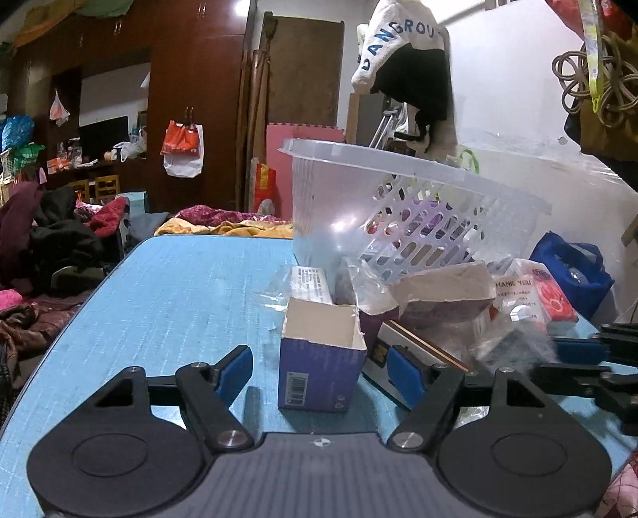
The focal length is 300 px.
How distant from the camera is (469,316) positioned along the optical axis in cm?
18.3

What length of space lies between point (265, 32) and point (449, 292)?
3.032m

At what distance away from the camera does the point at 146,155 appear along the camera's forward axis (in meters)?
1.955

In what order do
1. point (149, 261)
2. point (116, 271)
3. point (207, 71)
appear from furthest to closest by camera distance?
point (207, 71), point (149, 261), point (116, 271)

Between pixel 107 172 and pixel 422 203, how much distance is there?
2.753 meters

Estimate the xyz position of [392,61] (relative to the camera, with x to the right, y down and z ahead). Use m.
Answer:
(0.310, -0.946, 0.975)

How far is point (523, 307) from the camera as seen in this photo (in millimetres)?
189

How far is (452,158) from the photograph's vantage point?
3.550ft

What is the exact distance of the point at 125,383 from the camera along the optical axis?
78 mm

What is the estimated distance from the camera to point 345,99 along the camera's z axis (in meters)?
2.481

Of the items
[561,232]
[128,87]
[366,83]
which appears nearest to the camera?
[561,232]

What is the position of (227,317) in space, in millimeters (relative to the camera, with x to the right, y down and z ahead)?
(-69, 25, 216)

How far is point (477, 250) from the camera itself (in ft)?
0.831

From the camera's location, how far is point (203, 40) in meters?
1.595

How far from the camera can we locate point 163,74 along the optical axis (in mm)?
1667

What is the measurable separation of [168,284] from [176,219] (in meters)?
1.087

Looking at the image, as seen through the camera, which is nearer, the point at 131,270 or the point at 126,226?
the point at 131,270

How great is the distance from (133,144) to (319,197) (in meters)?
2.609

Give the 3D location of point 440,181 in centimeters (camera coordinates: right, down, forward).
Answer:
(8.8, -7.4, 19.5)

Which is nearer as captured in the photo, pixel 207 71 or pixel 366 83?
pixel 366 83

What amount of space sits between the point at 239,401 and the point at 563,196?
941mm

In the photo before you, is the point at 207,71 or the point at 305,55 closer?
the point at 207,71

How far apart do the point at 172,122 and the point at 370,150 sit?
2.346 metres
